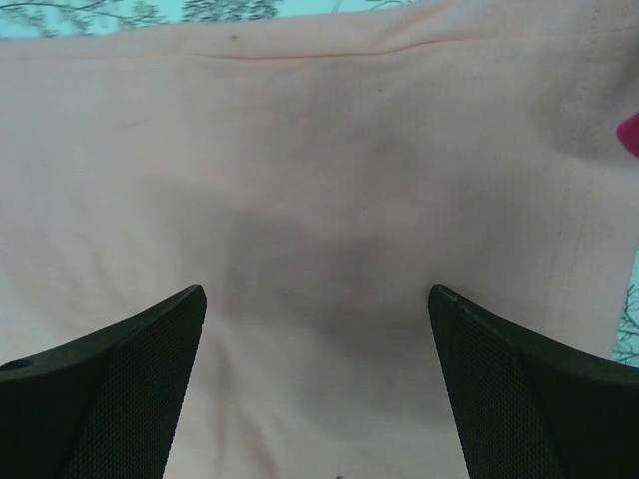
Along the camera's viewing axis, the spot at pixel (334, 383) is 174 millimeters out.
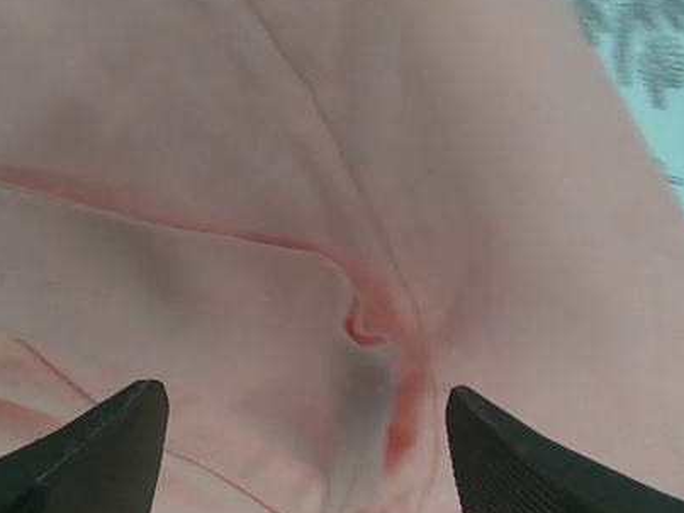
Along the camera's viewing axis, the spot at pixel (358, 328) is 190 millimeters out.
